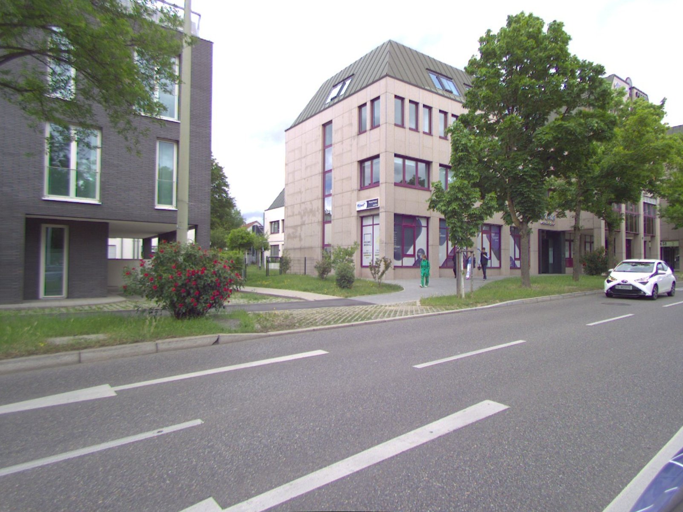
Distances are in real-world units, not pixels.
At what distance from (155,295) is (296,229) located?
76.6 feet

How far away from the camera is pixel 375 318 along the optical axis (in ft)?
31.5

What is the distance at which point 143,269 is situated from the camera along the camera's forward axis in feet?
27.3

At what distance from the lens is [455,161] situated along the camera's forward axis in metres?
14.9

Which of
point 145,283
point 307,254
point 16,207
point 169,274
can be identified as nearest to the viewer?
point 169,274

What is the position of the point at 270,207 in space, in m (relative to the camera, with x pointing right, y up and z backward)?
(-10.25, 6.77, -61.19)

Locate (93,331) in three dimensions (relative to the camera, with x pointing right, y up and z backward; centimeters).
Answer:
(-427, -125, -734)

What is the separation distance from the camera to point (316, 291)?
60.6 ft

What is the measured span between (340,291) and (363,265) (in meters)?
7.92

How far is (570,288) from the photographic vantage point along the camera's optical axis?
17.1m

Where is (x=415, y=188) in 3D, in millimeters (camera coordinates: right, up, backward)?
(4394, 3825, -24882)

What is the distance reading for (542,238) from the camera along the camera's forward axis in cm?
3225

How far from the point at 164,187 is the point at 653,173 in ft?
80.0

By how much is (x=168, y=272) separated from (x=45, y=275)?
11.0 meters

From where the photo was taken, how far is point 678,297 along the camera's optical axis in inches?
611

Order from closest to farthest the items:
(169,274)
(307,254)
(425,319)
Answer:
(169,274) → (425,319) → (307,254)

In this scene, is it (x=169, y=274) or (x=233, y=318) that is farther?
(x=233, y=318)

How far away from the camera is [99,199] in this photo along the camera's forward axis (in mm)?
15542

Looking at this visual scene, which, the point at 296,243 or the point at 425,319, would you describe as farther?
the point at 296,243

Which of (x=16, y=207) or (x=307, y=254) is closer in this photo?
(x=16, y=207)

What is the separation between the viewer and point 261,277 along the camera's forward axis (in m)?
26.3

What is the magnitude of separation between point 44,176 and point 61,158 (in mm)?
5394

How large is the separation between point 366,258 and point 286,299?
10571mm
